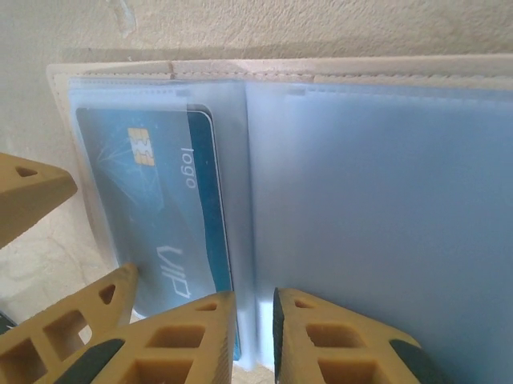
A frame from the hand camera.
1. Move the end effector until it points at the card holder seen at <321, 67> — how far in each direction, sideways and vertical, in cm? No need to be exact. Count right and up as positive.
[1, 7]
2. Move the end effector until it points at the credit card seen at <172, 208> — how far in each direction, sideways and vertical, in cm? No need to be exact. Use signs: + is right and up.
[-3, 2]
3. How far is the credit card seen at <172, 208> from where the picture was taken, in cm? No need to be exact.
10
